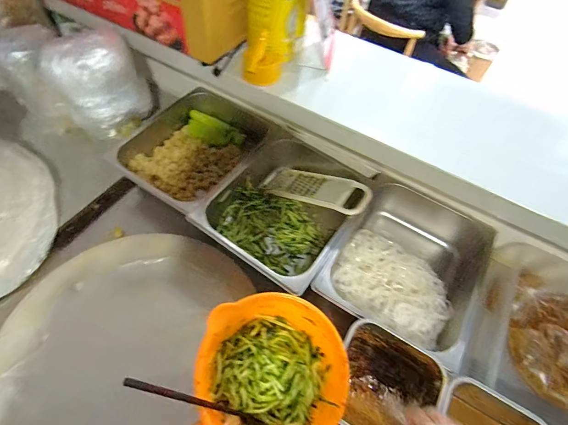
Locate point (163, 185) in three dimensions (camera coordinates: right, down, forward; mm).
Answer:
(-284, -63, 775)

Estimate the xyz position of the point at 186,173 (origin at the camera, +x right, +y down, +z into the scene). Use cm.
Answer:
(-23.9, -9.6, 80.2)

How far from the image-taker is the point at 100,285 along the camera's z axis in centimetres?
63.0

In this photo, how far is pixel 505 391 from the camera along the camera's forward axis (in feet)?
1.993

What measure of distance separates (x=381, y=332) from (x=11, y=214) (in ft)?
2.367

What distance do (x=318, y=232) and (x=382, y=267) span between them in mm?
163

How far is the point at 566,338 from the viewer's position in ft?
1.939

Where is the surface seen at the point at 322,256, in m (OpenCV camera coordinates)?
(0.072, 0.081, 0.609)

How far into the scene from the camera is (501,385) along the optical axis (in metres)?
0.613

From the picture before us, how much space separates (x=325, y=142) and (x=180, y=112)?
0.378 m

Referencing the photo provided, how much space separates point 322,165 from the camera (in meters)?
0.819

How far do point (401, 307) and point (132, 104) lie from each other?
725 millimetres

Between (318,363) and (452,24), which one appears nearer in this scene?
(318,363)

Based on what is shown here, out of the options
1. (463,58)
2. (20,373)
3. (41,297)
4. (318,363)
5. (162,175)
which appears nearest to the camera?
(318,363)

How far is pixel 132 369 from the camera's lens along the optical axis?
1.923ft

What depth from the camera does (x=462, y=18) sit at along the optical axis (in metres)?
1.644

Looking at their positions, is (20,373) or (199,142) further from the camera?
(199,142)

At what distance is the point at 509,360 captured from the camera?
61.6cm

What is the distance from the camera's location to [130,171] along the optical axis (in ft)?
2.485

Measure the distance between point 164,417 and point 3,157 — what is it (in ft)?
2.017

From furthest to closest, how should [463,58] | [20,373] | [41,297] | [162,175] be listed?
[463,58] → [162,175] → [41,297] → [20,373]

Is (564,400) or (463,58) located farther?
(463,58)

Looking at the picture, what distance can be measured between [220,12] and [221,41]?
0.176ft
